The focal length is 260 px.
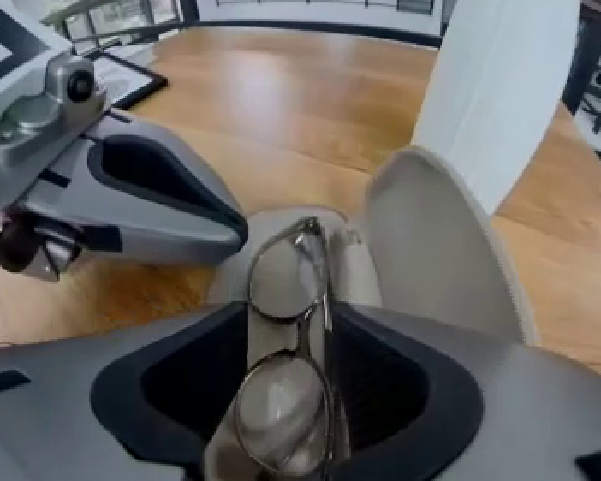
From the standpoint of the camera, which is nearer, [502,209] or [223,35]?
[502,209]

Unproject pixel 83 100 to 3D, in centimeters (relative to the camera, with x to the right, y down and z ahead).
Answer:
(-11.6, -6.7, 9.8)

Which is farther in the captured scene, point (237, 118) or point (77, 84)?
point (237, 118)

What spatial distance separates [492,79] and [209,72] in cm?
42.3

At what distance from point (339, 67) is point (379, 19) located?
6.250 m

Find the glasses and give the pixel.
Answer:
(288, 279)

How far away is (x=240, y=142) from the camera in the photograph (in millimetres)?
254

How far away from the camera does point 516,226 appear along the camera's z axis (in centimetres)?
18.8

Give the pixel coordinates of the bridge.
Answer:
(303, 338)

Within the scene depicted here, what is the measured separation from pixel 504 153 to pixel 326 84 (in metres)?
0.277

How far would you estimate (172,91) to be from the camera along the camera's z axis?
0.330 meters

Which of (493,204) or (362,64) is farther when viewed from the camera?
(362,64)

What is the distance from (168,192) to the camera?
5.66 inches

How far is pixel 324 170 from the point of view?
0.750ft

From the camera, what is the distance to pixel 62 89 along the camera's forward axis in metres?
0.084

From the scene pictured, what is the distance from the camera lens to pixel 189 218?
0.120 metres

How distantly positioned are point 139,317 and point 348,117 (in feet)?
0.928

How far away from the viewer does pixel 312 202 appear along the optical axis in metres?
0.209

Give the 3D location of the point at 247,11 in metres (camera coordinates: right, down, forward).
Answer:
(-1.425, -5.900, 4.980)
